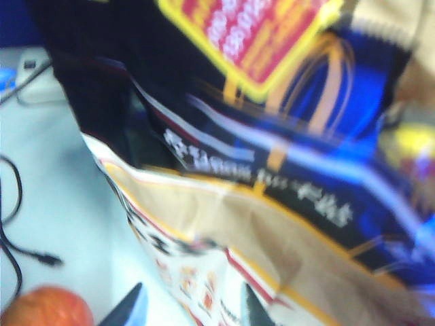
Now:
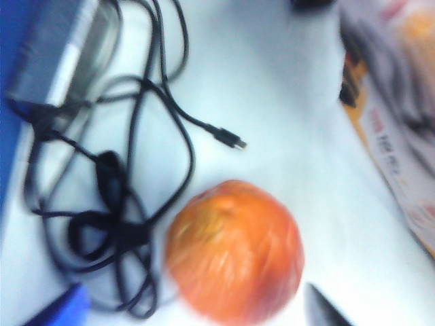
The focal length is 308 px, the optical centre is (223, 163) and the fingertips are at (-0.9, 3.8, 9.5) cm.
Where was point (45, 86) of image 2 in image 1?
out of view
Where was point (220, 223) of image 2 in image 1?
[22, 309]
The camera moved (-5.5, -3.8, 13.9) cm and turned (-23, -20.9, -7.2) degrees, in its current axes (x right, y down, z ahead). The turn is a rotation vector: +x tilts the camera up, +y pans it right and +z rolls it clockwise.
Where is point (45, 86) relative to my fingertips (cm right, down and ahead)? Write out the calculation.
Same point in image 1: out of view, so can't triangulate
Depth by eye ~ 24.3 cm
Right of the camera = (x - centre x) * depth / focal length = (45 - 223) * 24.3 / 308 = -14.0 cm
Down from the camera = (y - centre y) * depth / focal length = (86 - 163) * 24.3 / 308 = -6.1 cm
Offset = (right, down, depth) - fingertips = (-14.0, -6.1, 24.3) - (-0.9, 3.8, 9.5) = (-13.1, -9.9, 14.8) cm
Between the fingers? no
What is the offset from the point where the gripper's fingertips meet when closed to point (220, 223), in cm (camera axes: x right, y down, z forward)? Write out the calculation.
Same point in image 1: (22, 309)
Lens distortion: small
Corrected for the turn = (22, 309) rotated by (23, 20.9, 7.2) degrees = (160, 151)
Parallax in y = 151 - 223 = -72 px
Pixels from centre = 151 - 163 = -12 px
Depth = (focal length * move down - pixels from centre * move ahead) / parallax = (308 * (-3.8) - (-12) * 13.9) / (-72) = (-1170.4 - (-166.8)) / (-72) = -1003.6 / (-72) = 13.9 cm
Right of the camera = (x - centre x) * depth / focal length = (220 - 223) * 13.9 / 308 = -0.1 cm
Down from the camera = (y - centre y) * depth / focal length = (223 - 163) * 13.9 / 308 = 2.7 cm
Offset = (right, down, depth) - fingertips = (-0.1, 2.7, 13.9) - (-0.9, 3.8, 9.5) = (0.8, -1.1, 4.4) cm
Between the fingers? no
